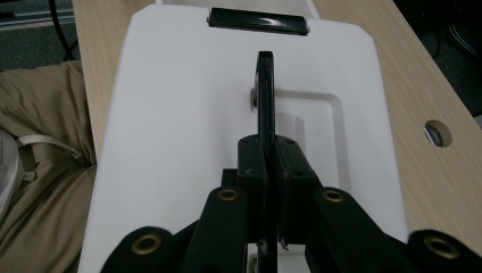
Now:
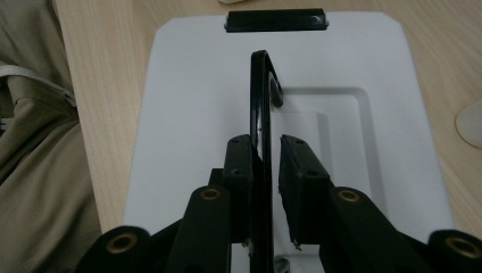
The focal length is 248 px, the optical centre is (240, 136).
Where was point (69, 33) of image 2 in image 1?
[98, 138]
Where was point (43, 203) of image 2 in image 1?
[57, 241]
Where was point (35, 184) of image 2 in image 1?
[51, 227]
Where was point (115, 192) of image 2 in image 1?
hidden
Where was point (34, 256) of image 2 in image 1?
out of view
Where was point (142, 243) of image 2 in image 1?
on the gripper
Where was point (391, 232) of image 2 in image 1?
on the gripper
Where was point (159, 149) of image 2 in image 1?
hidden
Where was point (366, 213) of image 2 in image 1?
on the gripper
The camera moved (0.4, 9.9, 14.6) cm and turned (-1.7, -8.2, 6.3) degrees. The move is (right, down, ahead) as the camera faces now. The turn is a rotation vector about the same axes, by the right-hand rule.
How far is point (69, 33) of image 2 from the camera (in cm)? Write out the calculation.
Match in image 1: (98, 138)
Lens distortion: small
With the camera's turn undone = (98, 138) rotated by (1.7, 8.2, -6.3) degrees = (142, 143)
Parallax in y = 143 - 33 = 110 px
Pixels from centre = 143 - 136 = 7 px
Depth = (focal length * move down - pixels from centre * move ahead) / parallax = (248 * 9.9 - 7 * 14.6) / 110 = (2455.2 - 102.2) / 110 = 2353 / 110 = 21.4 cm
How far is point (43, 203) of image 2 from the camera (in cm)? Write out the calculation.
Match in image 1: (57, 241)
Lens distortion: small
With the camera's turn undone = (57, 241) rotated by (1.7, 8.2, -6.3) degrees = (119, 240)
Parallax in x = 119 - 43 = 76 px
Pixels from centre = 119 - 240 = -121 px
Depth = (focal length * move right - pixels from centre * move ahead) / parallax = (248 * 0.4 - (-121) * 14.6) / 76 = (99.2 - (-1766.6)) / 76 = 1865.8 / 76 = 24.6 cm
